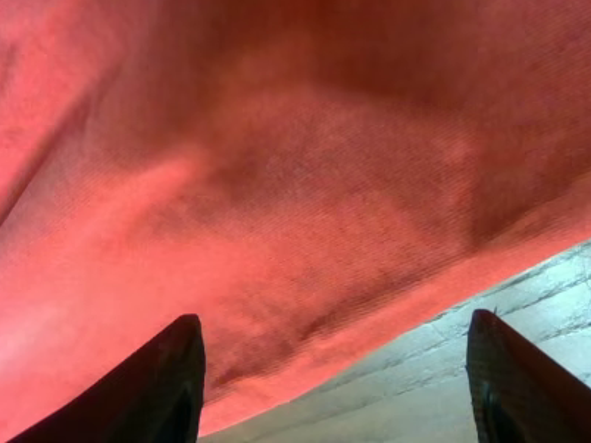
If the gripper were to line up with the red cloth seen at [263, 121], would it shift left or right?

Left.

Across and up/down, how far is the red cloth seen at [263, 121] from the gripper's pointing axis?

18 mm to the left / 33 mm up.

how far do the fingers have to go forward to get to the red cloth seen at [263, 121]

44 mm.

